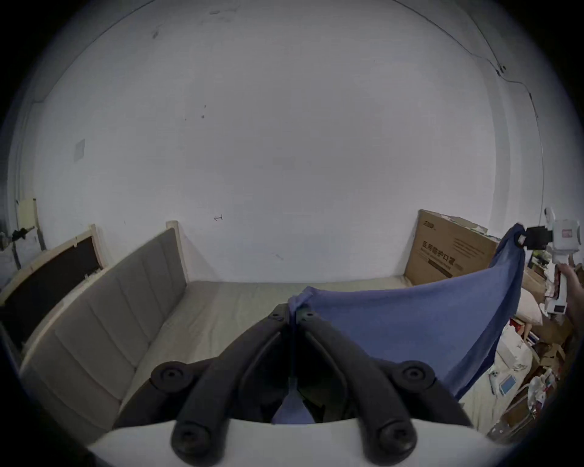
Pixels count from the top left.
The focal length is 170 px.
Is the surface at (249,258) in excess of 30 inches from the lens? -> yes
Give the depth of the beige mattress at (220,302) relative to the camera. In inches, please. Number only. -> 31.4
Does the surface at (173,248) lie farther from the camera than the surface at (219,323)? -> yes
